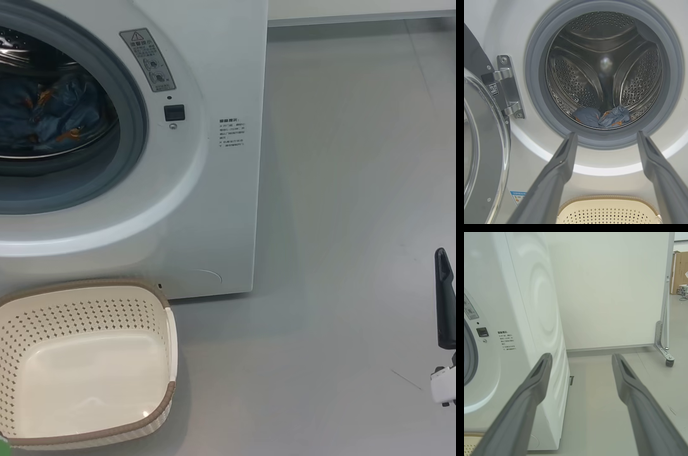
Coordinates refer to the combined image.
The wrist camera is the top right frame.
the perforated steel drum at <579, 81> distance from lens ... 55.8 centimetres
nearer to lens (the surface at <582, 11> / the surface at <621, 131>) ... The surface at <582, 11>
Euclidean the surface at <597, 199>–the perforated steel drum at <579, 81> ... 38.7 centimetres
camera depth of the surface at <545, 119> ... 34.2 centimetres
the surface at <517, 19> camera depth ... 26.1 centimetres
the surface at <597, 199> depth from viewpoint ... 37.9 centimetres
